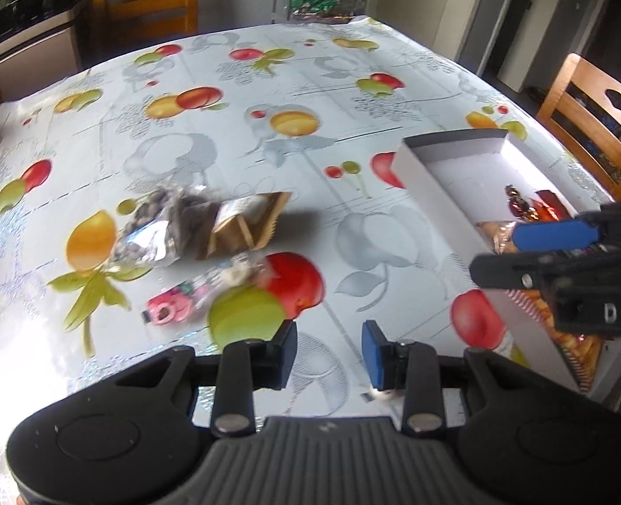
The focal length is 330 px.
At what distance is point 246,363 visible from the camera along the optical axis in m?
0.09

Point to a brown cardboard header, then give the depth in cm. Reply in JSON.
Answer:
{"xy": [241, 226], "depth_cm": 21.6}

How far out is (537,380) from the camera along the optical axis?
6.6 centimetres

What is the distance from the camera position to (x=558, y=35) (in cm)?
201.9

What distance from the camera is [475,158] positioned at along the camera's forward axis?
1.133ft

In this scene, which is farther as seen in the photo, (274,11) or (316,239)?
(274,11)

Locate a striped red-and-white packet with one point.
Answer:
(571, 343)

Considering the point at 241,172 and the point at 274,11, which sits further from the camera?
the point at 274,11

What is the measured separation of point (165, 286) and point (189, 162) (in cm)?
13.6

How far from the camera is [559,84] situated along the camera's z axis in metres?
0.69

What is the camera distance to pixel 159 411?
6.0 centimetres

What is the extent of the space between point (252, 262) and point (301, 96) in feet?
0.85

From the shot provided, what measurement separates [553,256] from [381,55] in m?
0.54

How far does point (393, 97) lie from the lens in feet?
1.36

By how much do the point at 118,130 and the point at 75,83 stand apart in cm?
24.3

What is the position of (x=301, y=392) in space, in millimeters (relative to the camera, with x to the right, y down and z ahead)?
(-6, 87, 189)

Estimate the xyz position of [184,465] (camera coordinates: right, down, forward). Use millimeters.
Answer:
(-23, 39, 47)

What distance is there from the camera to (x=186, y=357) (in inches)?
3.46

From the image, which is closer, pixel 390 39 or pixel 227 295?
pixel 227 295
